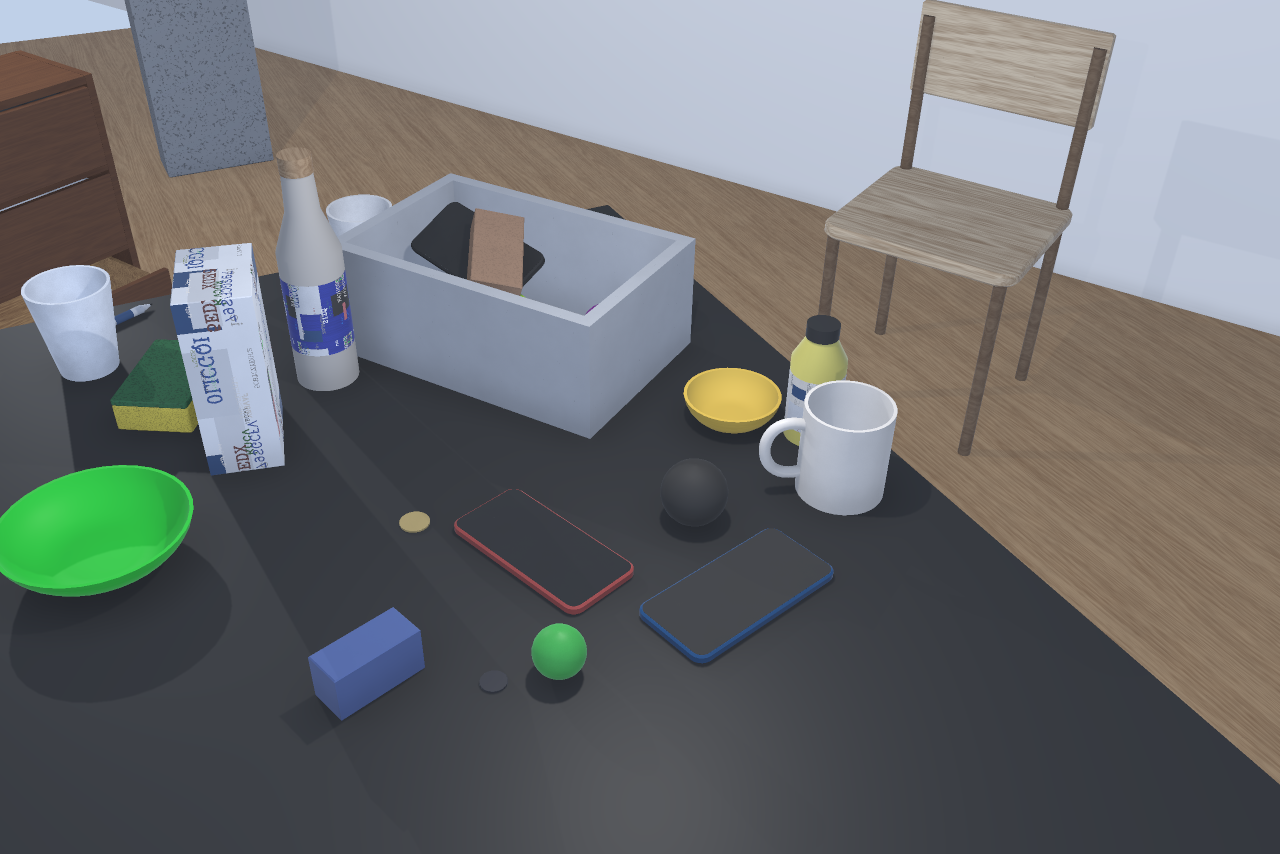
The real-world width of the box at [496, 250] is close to 5.1 centimeters.
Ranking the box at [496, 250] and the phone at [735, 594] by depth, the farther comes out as the box.
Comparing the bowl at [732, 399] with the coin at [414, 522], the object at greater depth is the bowl.
